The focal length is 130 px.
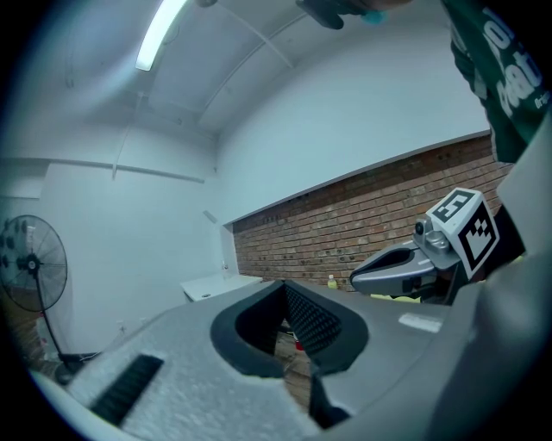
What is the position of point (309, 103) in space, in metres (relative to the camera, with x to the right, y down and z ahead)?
(0.262, -1.040, 0.940)

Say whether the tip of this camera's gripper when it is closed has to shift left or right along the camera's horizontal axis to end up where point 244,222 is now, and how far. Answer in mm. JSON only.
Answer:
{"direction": "left", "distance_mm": 463}

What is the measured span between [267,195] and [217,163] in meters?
1.309

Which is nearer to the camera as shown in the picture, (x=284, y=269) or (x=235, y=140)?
(x=284, y=269)

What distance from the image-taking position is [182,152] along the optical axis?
1.492m

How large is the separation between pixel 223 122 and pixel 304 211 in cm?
204.1

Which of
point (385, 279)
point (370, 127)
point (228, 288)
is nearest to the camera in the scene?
point (385, 279)

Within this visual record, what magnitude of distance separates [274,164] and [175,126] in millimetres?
1808

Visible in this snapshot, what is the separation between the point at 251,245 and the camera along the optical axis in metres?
1.534

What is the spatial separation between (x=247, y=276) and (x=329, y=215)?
3.231 feet

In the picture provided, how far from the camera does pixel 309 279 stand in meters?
1.059

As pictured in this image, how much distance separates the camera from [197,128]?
171.5 cm

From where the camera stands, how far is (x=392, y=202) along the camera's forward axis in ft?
2.317

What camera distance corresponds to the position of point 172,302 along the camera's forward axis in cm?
105.5

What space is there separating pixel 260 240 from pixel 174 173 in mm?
1441

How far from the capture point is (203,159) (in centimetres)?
175.3

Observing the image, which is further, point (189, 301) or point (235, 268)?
point (235, 268)

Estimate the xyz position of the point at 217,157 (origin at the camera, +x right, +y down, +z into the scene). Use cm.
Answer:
(-102.8, -101.2, 191.4)

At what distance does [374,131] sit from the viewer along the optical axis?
653 millimetres

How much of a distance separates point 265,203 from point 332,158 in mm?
695

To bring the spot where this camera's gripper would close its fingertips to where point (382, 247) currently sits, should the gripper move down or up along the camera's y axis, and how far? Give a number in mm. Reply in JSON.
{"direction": "down", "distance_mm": 144}

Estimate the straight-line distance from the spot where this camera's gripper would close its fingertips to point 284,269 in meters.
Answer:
1.201

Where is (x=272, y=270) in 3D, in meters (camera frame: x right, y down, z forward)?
(-0.076, 0.553, 1.311)

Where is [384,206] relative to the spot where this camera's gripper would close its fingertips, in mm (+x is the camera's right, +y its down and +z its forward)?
(694, -135, 633)

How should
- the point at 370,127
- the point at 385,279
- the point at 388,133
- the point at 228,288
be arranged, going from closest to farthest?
the point at 385,279 < the point at 388,133 < the point at 370,127 < the point at 228,288

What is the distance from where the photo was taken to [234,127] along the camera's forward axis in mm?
1673
